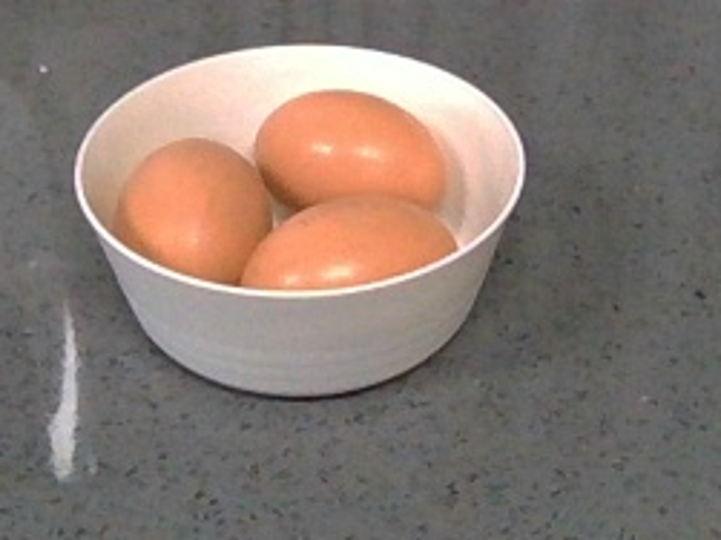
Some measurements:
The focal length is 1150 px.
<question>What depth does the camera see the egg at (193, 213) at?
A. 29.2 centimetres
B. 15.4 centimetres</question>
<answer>A</answer>
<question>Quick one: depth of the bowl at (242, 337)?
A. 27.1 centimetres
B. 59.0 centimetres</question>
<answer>A</answer>
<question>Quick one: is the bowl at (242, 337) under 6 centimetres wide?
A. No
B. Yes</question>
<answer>A</answer>
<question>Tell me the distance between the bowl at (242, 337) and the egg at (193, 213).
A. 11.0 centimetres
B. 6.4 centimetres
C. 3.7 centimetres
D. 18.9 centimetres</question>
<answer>C</answer>
